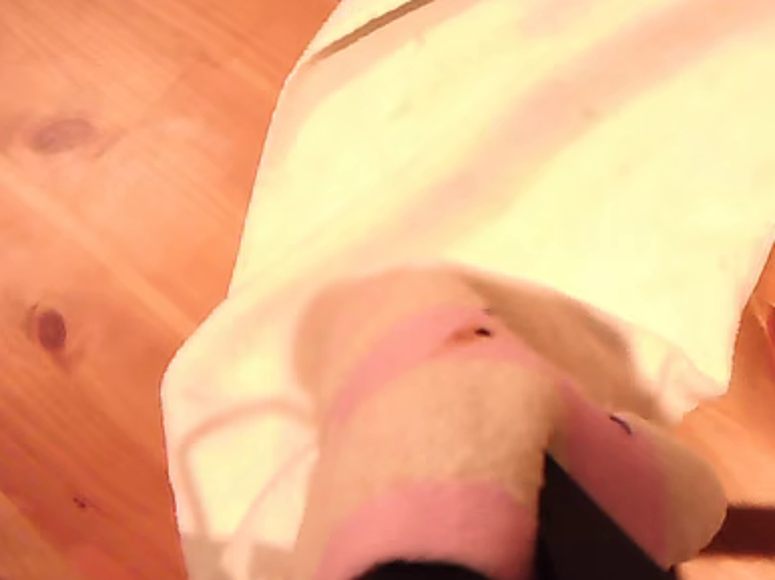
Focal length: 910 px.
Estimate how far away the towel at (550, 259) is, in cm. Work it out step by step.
Actual span ≈ 19.5 cm
Edge pixels: (256, 188), (742, 306)
Apparent span = √((742 - 256)² + (306 - 188)²) = 500 px
Depth = focal length · actual span / apparent span = 910 · 19.5 / 500 = 35.5 cm
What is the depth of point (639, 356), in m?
0.330
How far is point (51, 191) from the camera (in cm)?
38.0
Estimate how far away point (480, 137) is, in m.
0.361
